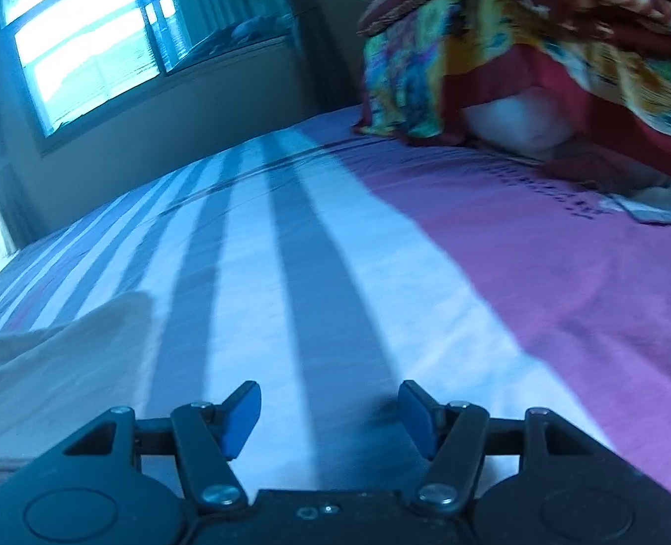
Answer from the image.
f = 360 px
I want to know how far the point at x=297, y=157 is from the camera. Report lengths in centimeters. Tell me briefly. The camera is separated from the point at x=297, y=157 by 69.9 cm.
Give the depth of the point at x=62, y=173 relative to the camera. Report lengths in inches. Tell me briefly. Along the camera's viewing axis, the point at x=62, y=173 is 62.5 in out.
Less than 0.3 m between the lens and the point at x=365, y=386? yes
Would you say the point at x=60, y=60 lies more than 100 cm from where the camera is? yes
